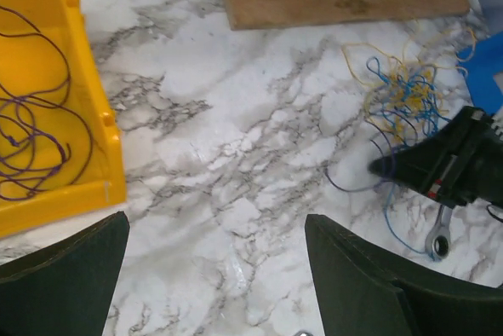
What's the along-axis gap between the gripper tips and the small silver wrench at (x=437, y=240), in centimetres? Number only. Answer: 15.1
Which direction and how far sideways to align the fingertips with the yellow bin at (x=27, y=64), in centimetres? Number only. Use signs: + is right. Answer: -17.1
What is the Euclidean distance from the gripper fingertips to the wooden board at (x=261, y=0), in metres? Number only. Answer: 0.325
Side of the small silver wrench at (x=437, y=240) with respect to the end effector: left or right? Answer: right
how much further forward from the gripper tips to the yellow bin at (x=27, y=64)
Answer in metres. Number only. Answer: 0.179
